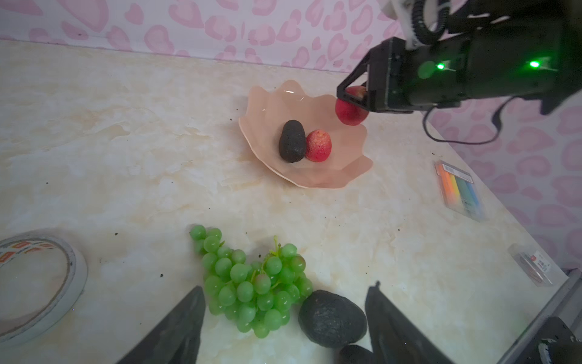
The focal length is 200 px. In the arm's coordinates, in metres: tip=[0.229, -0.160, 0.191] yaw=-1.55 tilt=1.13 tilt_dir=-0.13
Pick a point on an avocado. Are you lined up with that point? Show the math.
Avocado: at (292, 141)
Spot straight below the gripper: (239, 325)
Offset right in the picture: about 0.057 m
Offset up in the picture: about 0.249 m
Picture right, in the arm's axes = (cos(yaw), sin(yaw)) = (cos(-1.55), sin(-1.55)) = (0.021, -1.000)
Picture up, in the arm's axes = (-sin(yaw), cos(yaw)) = (1.000, 0.021)
Move = offset right * picture right + offset up * picture up = 0.057 * (0.021, -1.000) + 0.249 * (1.000, 0.021) = (0.250, -0.052) m
Goal = tip + move = (0.229, -0.160) + (0.250, -0.052) = (0.479, -0.212) m
Distance to move = sqrt(0.250^2 + (-0.052)^2) = 0.255 m
Lined up (within 0.02 m)? 0.255 >= 0.02, so no
